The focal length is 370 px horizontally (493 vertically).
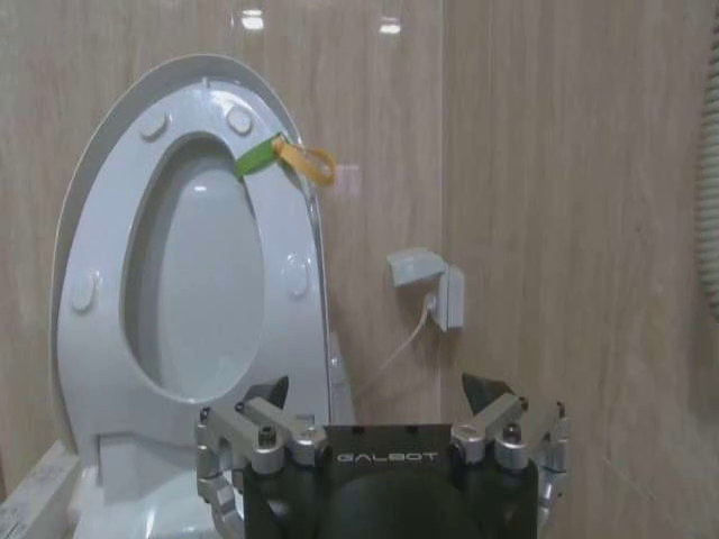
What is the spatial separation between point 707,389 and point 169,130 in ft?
2.246

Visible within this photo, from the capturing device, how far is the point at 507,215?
578mm

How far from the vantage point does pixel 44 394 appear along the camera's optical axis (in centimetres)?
82.6

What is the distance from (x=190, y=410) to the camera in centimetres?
51.0

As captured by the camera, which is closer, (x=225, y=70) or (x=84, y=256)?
(x=84, y=256)

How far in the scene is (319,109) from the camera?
85.6 cm

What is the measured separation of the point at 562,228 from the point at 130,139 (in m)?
0.634

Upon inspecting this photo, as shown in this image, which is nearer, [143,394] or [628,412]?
[628,412]

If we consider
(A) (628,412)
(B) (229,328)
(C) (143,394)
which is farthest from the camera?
(B) (229,328)

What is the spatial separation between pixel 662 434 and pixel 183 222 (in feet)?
2.099

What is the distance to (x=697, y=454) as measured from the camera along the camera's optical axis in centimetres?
28.5

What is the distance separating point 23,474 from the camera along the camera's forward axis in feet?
2.733

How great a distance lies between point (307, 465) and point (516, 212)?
0.508 metres

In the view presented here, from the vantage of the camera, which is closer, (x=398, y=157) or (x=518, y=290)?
(x=518, y=290)

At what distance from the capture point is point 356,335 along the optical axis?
0.903 meters

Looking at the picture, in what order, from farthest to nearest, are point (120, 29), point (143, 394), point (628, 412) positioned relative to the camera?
point (120, 29) > point (143, 394) > point (628, 412)

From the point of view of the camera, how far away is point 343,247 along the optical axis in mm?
888

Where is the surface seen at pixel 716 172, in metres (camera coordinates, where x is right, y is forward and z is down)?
(0.216, 0.218, -0.045)

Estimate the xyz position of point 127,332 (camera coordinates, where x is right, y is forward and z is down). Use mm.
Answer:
(-349, 532, 68)

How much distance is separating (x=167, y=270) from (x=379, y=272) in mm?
479

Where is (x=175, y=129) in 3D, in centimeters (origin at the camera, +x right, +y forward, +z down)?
(-29.4, 56.8, -16.9)

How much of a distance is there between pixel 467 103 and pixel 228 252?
0.503m

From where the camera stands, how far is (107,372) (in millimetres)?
502
